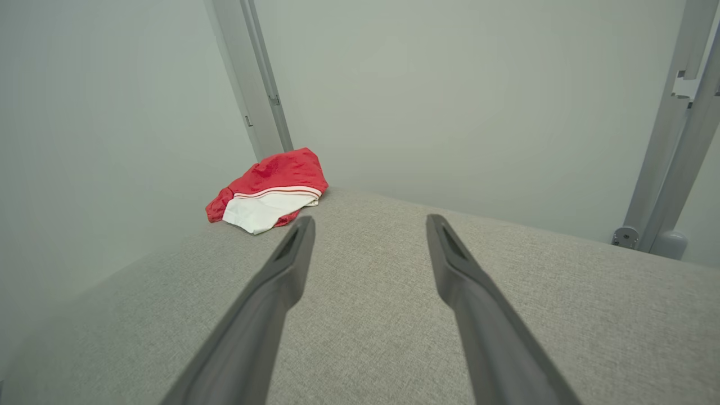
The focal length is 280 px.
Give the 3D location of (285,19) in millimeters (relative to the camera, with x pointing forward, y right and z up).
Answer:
(782, -213, 518)

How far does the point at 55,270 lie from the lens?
609 mm

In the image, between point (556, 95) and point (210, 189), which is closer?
point (556, 95)

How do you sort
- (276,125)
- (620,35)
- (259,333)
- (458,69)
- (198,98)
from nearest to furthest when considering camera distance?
(259,333) < (620,35) < (458,69) < (198,98) < (276,125)

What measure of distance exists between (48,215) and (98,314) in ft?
1.567

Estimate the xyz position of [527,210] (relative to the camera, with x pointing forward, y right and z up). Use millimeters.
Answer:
(592, 358, -19)

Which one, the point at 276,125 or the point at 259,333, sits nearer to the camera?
the point at 259,333

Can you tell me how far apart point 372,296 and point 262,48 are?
2.982ft

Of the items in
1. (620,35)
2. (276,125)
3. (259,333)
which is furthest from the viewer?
(276,125)

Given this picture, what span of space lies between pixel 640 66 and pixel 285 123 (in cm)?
91.9

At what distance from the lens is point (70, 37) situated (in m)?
0.554

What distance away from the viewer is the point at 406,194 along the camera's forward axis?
78.6 cm

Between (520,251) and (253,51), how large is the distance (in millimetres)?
961

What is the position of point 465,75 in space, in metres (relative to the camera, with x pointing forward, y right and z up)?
(0.556, 0.212, 0.254)

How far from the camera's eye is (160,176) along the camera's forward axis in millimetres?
745

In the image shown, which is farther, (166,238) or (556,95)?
(166,238)

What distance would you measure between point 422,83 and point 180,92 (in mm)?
640

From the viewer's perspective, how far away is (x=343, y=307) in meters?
0.255

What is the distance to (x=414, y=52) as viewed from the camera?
23.57 inches

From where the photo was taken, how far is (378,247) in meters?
0.328

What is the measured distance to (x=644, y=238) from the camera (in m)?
0.480

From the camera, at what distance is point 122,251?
27.88 inches

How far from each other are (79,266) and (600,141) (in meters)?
1.137
